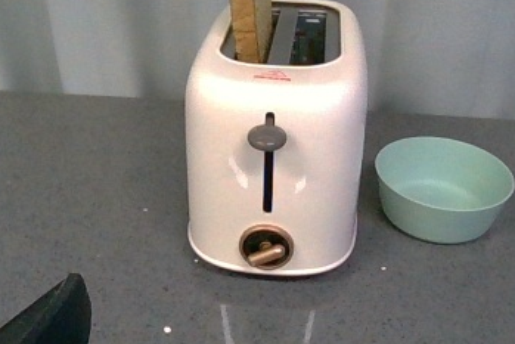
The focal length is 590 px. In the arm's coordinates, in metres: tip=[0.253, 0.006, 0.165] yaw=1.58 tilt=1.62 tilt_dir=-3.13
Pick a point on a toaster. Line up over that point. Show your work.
Toaster: pixel (275, 129)
Going straight down, the gripper lands: below the image
Gap right in the image ≈ -0.002 m
Gap up in the image ≈ 0.253 m
Image right, in the arm's axes = (cos(yaw), sin(yaw)) = (cos(1.58), sin(1.58)) = (-0.009, 1.000)
Image up, in the arm's axes = (-sin(yaw), cos(yaw)) = (-1.000, -0.009)
Move = gap right × image right + gap up × image up = -0.002 × (-0.009, 1.000) + 0.253 × (-1.000, -0.009) = (-0.253, -0.004) m
Goal = tip + move = (0.253, 0.006) + (-0.253, -0.004) = (0.000, 0.002) m
Length of the move = √((-0.253)² + (-0.004)²) = 0.253 m
Lined up to begin with (within 0.02 m)? 0.253 ≥ 0.02, so no
